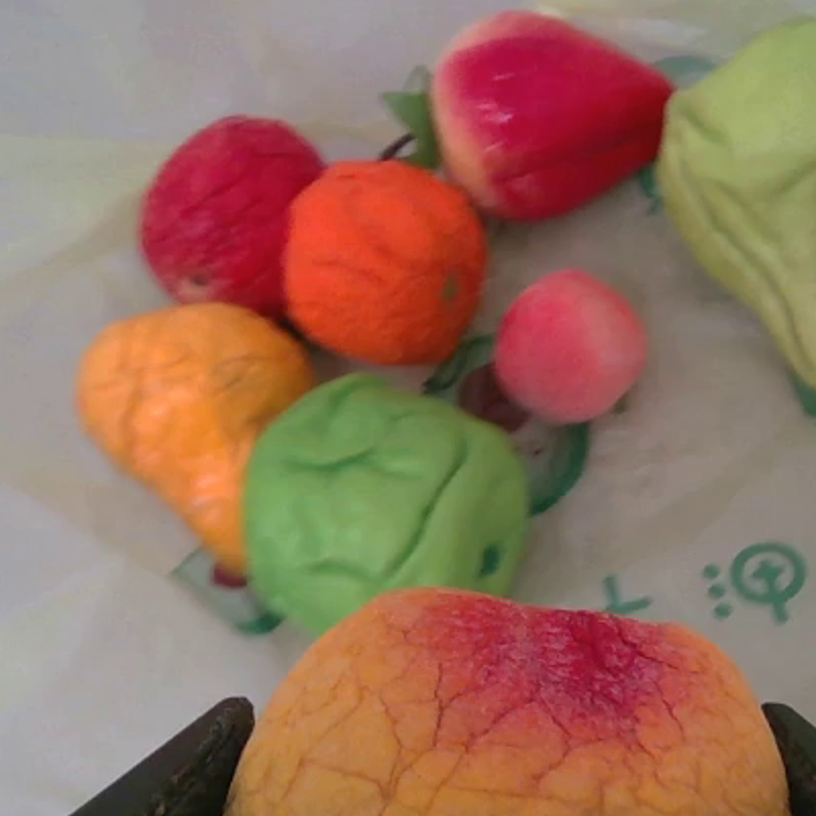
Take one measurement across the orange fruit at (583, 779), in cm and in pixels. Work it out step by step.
True span ≈ 5.5 cm
Edge pixels: (235, 779), (786, 779)
Span in pixels = 786 - 235 = 551 px
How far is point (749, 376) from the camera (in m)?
0.23
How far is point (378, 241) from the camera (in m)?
0.23
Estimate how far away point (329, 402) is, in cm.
19.5
